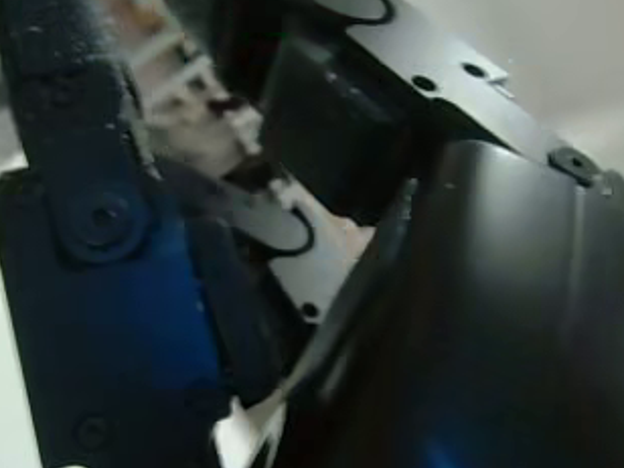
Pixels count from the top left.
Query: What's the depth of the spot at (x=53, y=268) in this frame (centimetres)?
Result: Roughly 7.1 centimetres.
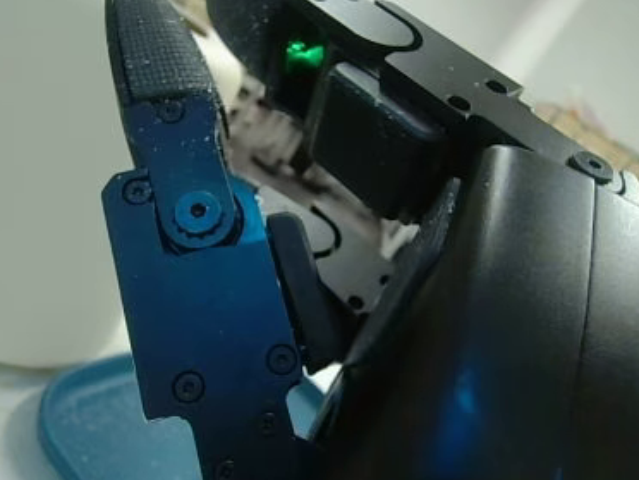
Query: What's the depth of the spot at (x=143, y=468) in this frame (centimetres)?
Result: Roughly 24.0 centimetres.
